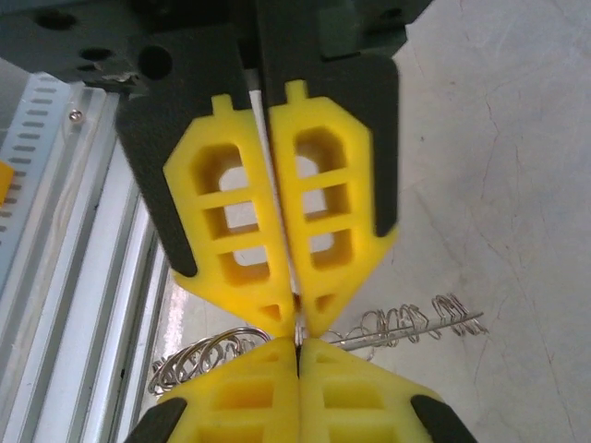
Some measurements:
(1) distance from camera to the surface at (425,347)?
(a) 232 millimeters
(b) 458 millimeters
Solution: (a) 232 millimeters
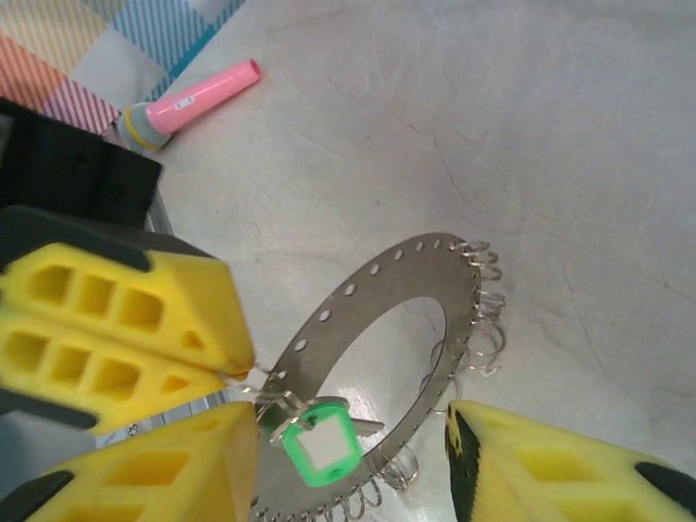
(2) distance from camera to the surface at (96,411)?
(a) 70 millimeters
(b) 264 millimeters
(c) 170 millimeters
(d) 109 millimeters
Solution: (d) 109 millimeters
